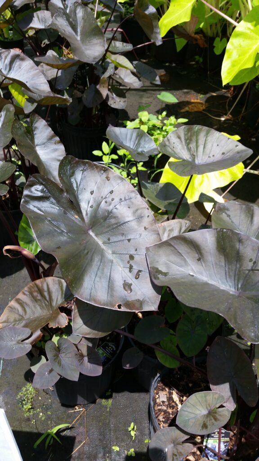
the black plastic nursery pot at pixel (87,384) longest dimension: 23 centimetres
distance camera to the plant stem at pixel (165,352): 147 centimetres
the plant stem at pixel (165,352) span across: 1 centimetre
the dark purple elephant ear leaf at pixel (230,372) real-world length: 17 centimetres
